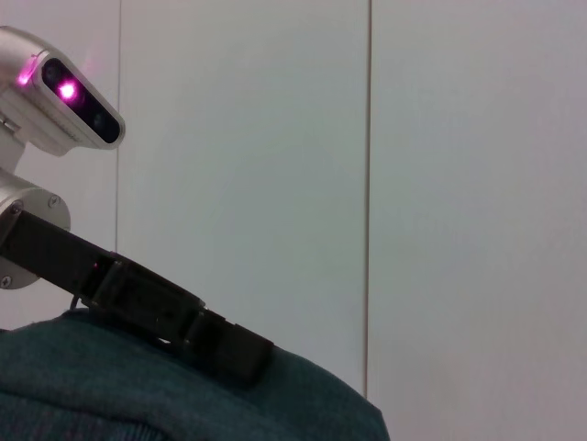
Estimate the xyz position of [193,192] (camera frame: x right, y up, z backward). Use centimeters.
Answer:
(-10.9, 3.1, -56.9)

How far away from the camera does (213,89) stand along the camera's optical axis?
1.814 feet

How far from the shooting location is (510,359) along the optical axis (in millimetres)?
376

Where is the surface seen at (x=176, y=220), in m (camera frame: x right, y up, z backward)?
(-0.130, 0.003, -0.585)

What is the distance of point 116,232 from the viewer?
2.147 feet

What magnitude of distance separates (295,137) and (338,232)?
0.313ft

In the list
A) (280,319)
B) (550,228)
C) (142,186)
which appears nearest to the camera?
(550,228)

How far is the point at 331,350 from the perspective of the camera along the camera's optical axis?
0.458 meters

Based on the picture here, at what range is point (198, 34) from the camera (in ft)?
1.865

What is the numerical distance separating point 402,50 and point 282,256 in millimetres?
198

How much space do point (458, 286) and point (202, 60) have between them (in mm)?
342

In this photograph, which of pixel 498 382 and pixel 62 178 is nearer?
pixel 498 382

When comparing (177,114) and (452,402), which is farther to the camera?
(177,114)

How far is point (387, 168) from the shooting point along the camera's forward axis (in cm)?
43.0

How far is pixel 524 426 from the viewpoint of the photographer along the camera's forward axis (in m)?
0.371

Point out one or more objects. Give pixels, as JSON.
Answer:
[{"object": "bag", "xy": [137, 395]}]

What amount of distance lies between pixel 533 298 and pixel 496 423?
9.0 centimetres

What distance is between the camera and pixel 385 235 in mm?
430
